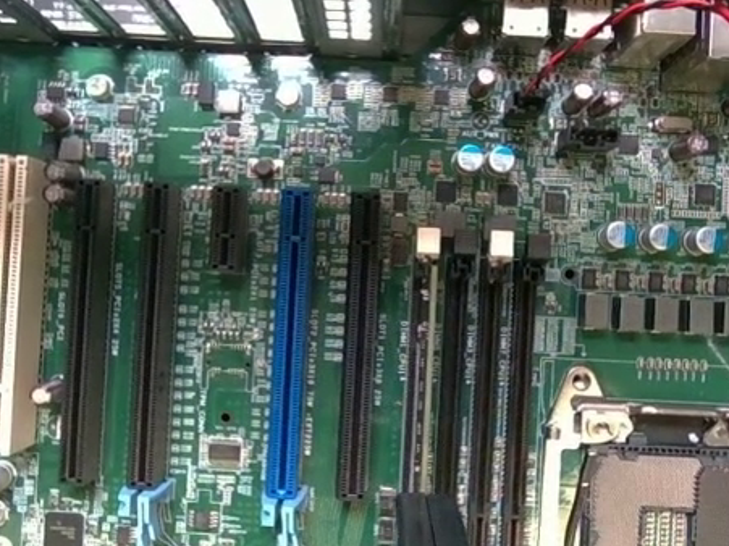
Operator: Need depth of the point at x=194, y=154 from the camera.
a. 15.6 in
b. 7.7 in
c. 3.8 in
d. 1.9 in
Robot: b
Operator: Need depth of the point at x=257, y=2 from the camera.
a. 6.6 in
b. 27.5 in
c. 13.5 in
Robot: a
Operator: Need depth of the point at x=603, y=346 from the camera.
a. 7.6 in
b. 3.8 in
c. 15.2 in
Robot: a
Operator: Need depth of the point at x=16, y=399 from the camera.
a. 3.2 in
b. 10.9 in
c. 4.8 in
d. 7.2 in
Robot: d
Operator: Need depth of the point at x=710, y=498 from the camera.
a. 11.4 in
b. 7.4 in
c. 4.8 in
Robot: b
